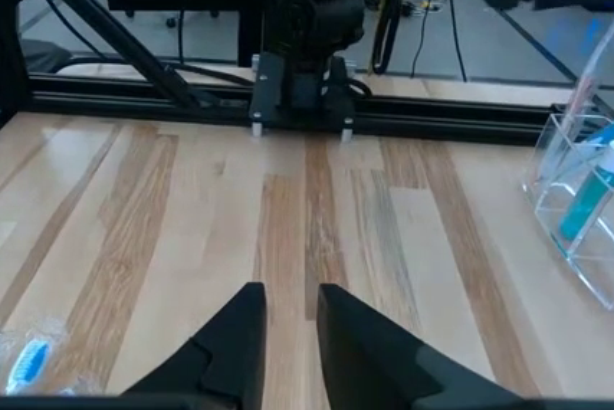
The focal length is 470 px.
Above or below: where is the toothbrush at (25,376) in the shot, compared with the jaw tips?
below
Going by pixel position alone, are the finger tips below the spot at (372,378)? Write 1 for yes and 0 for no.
0
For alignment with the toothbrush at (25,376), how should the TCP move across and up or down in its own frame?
14.5 centimetres to the left and 12.9 centimetres down
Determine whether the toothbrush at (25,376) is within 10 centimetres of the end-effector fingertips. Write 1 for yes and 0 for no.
0
